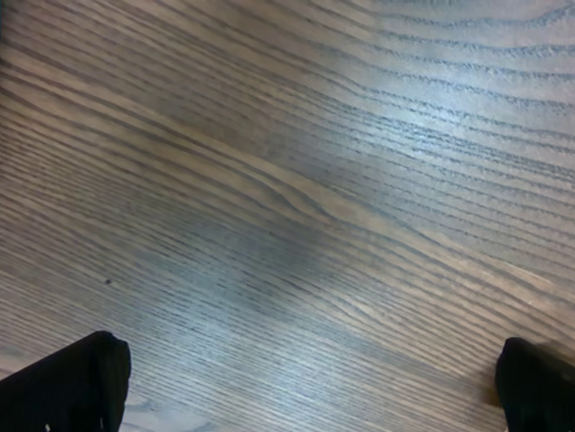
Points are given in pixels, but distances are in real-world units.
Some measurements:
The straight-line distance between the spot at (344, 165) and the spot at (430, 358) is 5 in.
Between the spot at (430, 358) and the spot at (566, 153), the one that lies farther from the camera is the spot at (430, 358).
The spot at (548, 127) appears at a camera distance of 7 in.
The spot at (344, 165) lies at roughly 8 in from the camera.
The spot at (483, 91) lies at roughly 7 in from the camera.
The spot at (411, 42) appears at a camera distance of 7 in.
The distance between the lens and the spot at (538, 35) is 7 in.
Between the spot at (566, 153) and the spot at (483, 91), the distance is 2 in.
